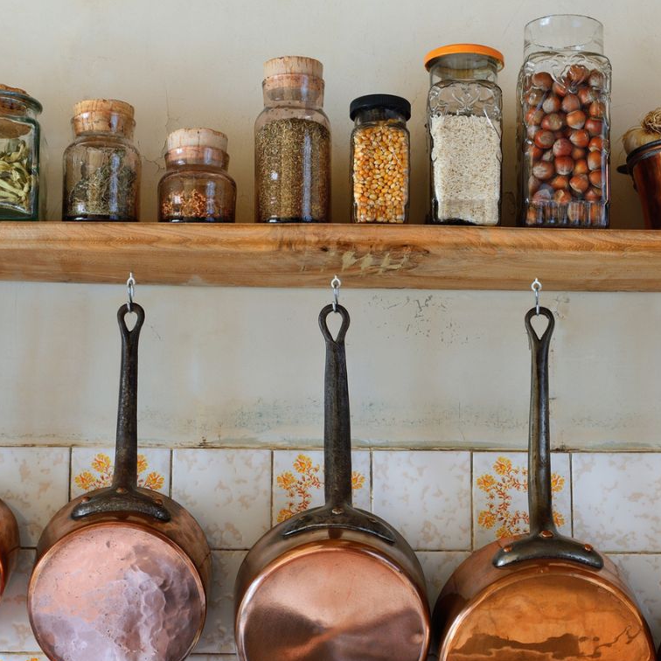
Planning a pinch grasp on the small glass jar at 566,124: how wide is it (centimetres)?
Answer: Roughly 8.0 centimetres.
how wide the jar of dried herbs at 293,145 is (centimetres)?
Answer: Roughly 7.0 centimetres.
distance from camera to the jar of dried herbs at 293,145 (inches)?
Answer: Roughly 45.3 inches.
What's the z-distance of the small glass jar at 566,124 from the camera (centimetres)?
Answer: Roughly 114.5 centimetres.
